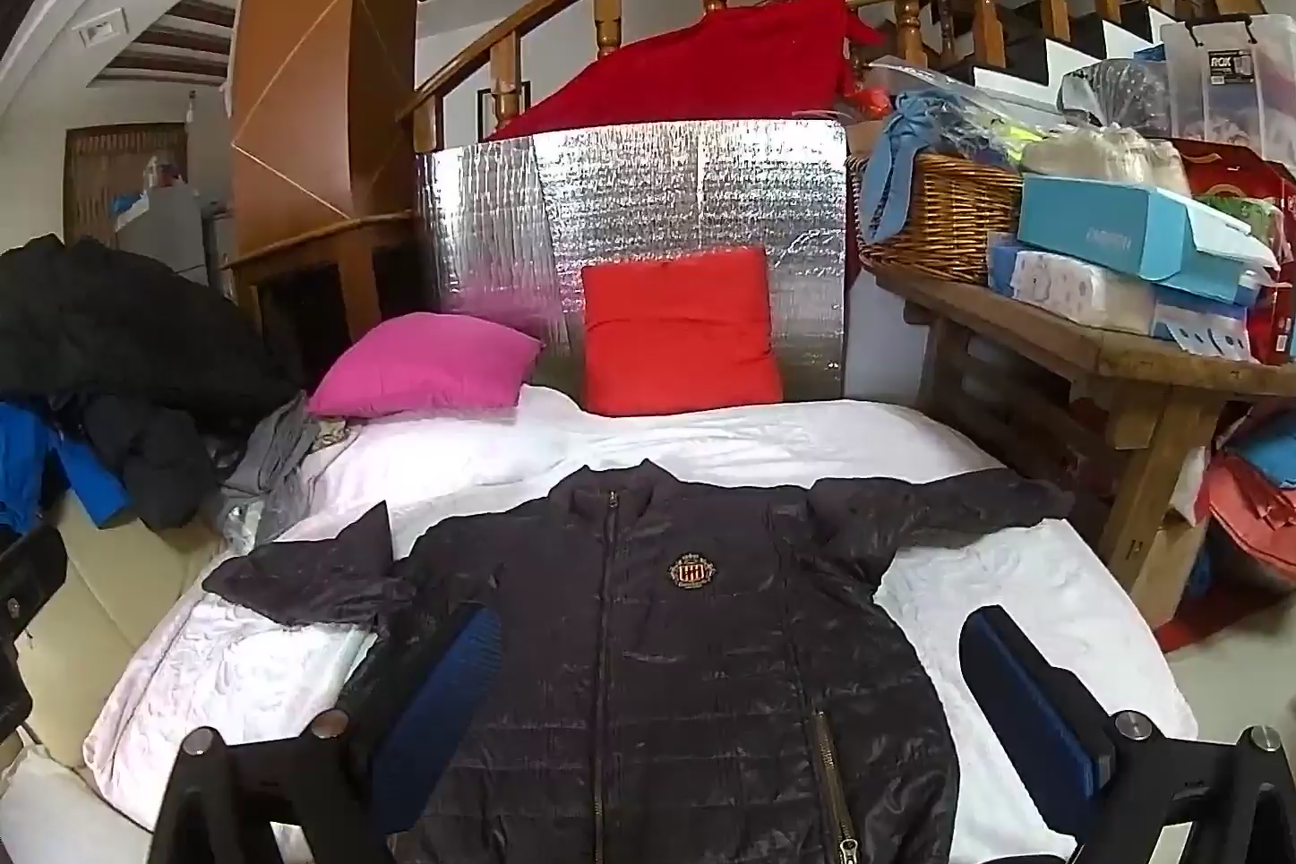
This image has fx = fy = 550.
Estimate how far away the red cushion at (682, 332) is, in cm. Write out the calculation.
True span ≈ 38.6 cm
Opposite edges: (585, 343), (769, 323)
Span in pixels = sqrt((769 - 585)^2 + (343 - 323)^2) = 185 px
Distance = focal length * true span / span in pixels = 550 * 38.6 / 185 = 114.8 cm
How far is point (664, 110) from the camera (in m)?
1.035
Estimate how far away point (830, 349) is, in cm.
130.1
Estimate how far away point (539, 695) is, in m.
0.401
